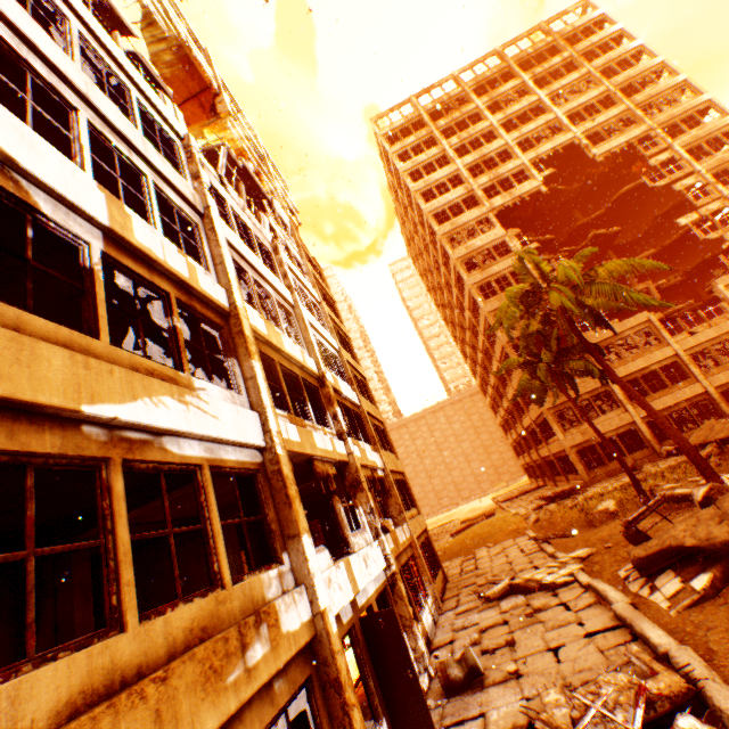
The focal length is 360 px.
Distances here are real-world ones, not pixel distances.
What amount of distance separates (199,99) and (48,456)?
2365cm

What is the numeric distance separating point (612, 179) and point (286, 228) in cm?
3484

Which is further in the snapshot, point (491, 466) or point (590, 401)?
point (491, 466)

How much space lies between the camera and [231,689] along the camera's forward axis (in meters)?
3.66

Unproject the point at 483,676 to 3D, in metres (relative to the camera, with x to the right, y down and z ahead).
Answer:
(2.62, 6.85, 8.02)

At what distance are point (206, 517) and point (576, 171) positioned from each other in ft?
154

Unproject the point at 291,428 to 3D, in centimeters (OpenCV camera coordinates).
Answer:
(-162, 142, 804)

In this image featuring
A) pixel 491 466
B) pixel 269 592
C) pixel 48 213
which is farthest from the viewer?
pixel 491 466

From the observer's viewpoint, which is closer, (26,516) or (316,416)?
(26,516)

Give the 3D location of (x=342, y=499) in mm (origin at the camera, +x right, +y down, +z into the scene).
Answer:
(-667, 4050, 10938)

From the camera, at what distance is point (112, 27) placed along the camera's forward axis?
33.0 feet

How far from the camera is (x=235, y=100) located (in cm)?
2303

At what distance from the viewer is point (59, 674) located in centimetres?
257

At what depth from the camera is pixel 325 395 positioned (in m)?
12.1

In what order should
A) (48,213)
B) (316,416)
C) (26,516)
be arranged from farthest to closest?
(316,416) > (48,213) > (26,516)

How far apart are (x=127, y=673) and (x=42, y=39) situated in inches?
339

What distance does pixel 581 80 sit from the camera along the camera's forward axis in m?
35.1

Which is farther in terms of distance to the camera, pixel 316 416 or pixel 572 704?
pixel 316 416

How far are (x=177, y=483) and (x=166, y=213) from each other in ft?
20.7

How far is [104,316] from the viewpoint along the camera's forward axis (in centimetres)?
448

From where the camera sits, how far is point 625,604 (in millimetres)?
8227

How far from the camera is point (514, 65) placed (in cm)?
3762

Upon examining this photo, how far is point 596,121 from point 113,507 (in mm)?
44620
